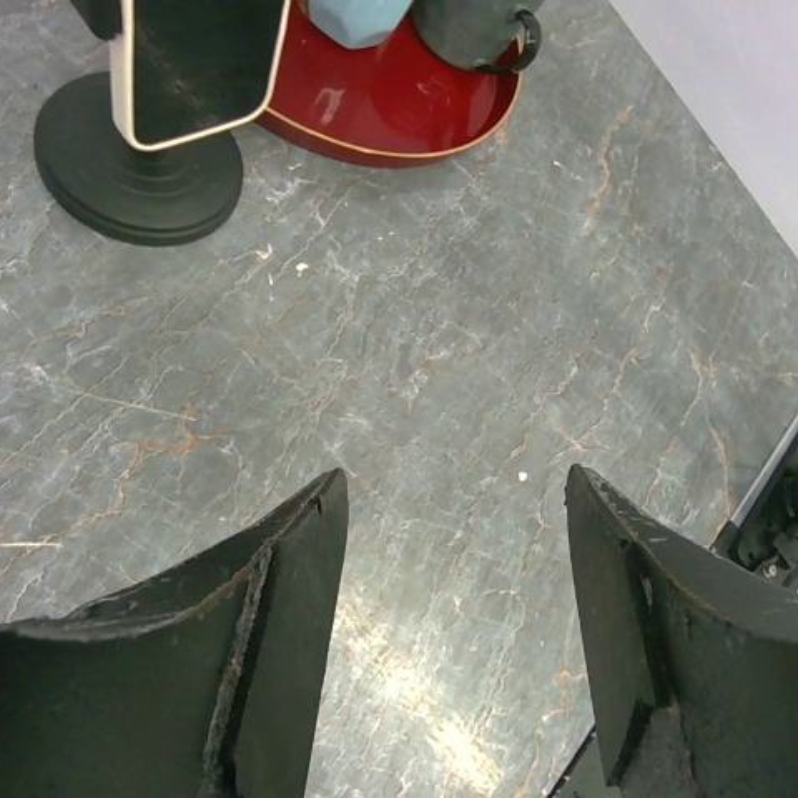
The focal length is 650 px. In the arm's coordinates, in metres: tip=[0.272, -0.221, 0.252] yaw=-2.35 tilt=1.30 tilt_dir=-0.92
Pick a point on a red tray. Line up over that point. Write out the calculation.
Red tray: pixel (389, 103)
Spot straight below the gripper: (261, 587)
Error right in the picture ~ 0.053 m
Error up in the picture ~ 0.357 m
Picture right, in the arm's axes = (cos(yaw), sin(yaw)) = (cos(-2.35), sin(-2.35)) = (-0.703, -0.711)
Picture up, in the arm's axes = (-sin(yaw), cos(yaw)) = (0.711, -0.703)
Move = error right * picture right + error up * picture up = 0.053 * (-0.703, -0.711) + 0.357 * (0.711, -0.703) = (0.217, -0.289) m
New position = tip + move = (0.272, -0.221) + (0.217, -0.289) = (0.489, -0.510) m
Distance to move = sqrt(0.217**2 + (-0.289)**2) = 0.361 m
Lined up before the move (within 0.02 m)? 0.361 >= 0.02, so no
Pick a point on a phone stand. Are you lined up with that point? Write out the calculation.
Phone stand: pixel (163, 198)
Spot straight below the gripper: (261, 587)
Error right in the picture ~ -0.084 m
Error up in the picture ~ 0.211 m
Picture right, in the arm's axes = (cos(yaw), sin(yaw)) = (cos(-2.35), sin(-2.35)) = (-0.703, -0.711)
Picture up, in the arm's axes = (-sin(yaw), cos(yaw)) = (0.711, -0.703)
Move = error right * picture right + error up * picture up = -0.084 * (-0.703, -0.711) + 0.211 * (0.711, -0.703) = (0.209, -0.089) m
New position = tip + move = (0.272, -0.221) + (0.209, -0.089) = (0.481, -0.310) m
Distance to move = sqrt(0.209**2 + (-0.089)**2) = 0.227 m
Lined up (within 0.02 m)? 0.227 >= 0.02, so no
